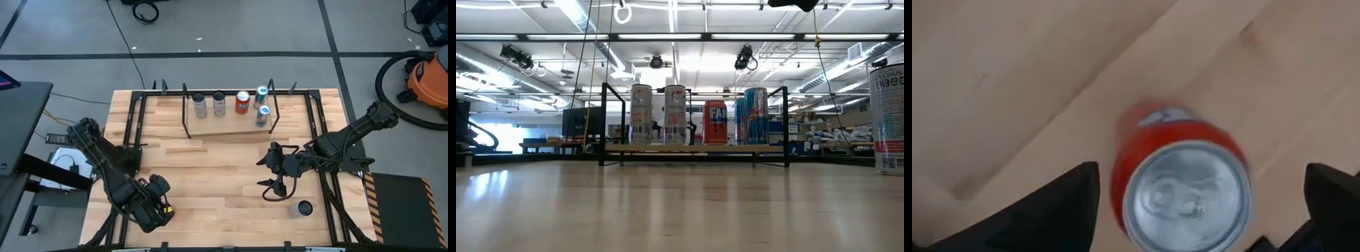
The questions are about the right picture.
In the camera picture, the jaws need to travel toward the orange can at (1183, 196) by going down.
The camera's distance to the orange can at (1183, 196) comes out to six inches.
